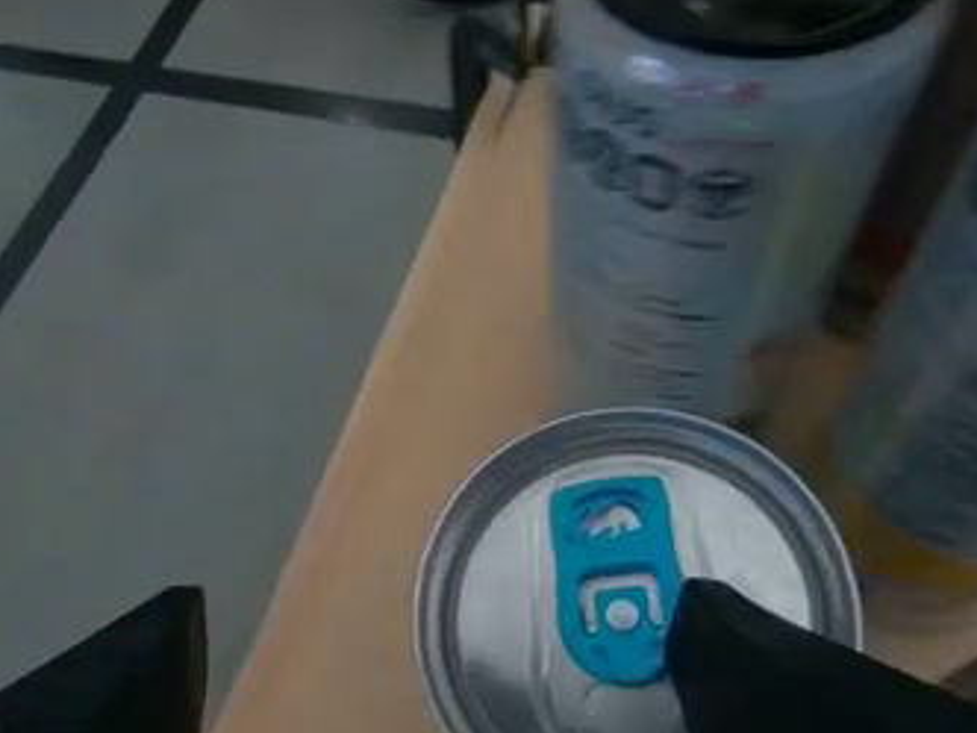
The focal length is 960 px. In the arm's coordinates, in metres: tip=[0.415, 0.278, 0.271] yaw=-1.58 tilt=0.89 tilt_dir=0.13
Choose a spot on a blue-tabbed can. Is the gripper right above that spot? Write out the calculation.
Blue-tabbed can: at (640, 622)
Going straight down, the gripper lands at: (471, 655)
Gap right in the picture ≈ 0.019 m
Gap up in the picture ≈ 0.002 m
Picture right, in the arm's axes = (cos(yaw), sin(yaw)) = (cos(-1.58), sin(-1.58)) = (-0.009, -1.000)
Picture up, in the arm's axes = (-sin(yaw), cos(yaw)) = (1.000, -0.009)
Move = gap right × picture right + gap up × picture up = 0.019 × (-0.009, -1.000) + 0.002 × (1.000, -0.009) = (0.002, -0.019) m
Target = tip + move = (0.415, 0.278) + (0.002, -0.019) = (0.417, 0.259) m
Length of the move = √(0.002² + (-0.019)²) = 0.019 m
Lined up (within 0.02 m)? 0.019 < 0.02, so yes
